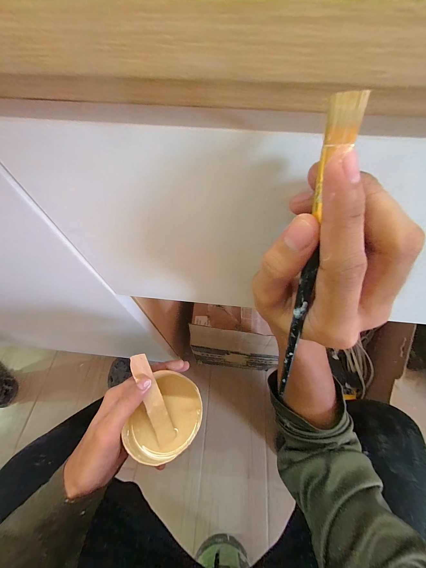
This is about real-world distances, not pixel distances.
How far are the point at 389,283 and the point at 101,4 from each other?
14.7 centimetres

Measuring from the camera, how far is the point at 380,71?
0.237 feet

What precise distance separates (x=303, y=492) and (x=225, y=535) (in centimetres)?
53.9

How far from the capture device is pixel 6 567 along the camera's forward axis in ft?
0.63

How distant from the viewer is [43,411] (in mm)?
737

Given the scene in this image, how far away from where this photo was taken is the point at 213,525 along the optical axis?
0.59 meters

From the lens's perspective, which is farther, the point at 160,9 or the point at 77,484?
the point at 77,484

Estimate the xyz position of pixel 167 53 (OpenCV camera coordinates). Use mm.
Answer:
(-15, -77, 72)

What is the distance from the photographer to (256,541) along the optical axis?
0.58 metres

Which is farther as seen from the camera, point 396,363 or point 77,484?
point 396,363

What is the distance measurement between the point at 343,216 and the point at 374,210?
0.02m

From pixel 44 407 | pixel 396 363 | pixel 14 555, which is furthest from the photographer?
pixel 44 407

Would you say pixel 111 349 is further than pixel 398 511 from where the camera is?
Yes

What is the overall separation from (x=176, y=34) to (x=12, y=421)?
108.9cm

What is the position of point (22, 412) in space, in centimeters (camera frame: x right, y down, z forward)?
(-65.9, 44.3, 74.1)

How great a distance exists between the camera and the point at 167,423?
0.24 metres

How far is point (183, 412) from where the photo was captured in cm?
26.1

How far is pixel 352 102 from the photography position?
0.07 meters

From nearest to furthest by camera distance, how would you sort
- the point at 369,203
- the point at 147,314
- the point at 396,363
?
1. the point at 369,203
2. the point at 147,314
3. the point at 396,363

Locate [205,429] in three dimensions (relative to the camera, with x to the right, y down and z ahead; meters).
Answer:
(-0.024, 0.472, 0.698)

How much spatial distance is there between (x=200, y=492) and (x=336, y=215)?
0.84 meters

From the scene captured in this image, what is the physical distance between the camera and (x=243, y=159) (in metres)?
0.11

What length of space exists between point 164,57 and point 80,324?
1137 millimetres
